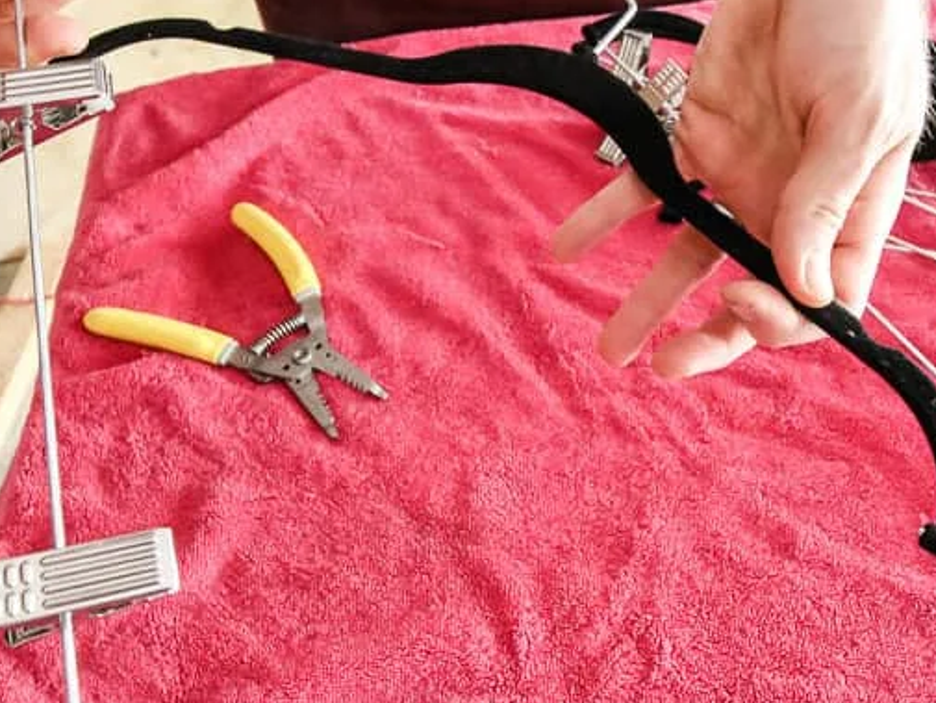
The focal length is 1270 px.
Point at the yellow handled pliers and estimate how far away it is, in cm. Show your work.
Pixel: (262, 349)
Edge pixels: (95, 308), (382, 388)
Size in the image = √((382 - 95)² + (388 - 308)²) = 298 px
Real size ≈ 14.4 cm
Depth = focal length × real size / size in the image = 1270 × 14.4 / 298 = 61.4 cm
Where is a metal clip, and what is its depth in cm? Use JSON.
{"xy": [65, 583], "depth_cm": 38.8}
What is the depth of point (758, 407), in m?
0.596
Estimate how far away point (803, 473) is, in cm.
57.6
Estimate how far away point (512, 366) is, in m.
0.609
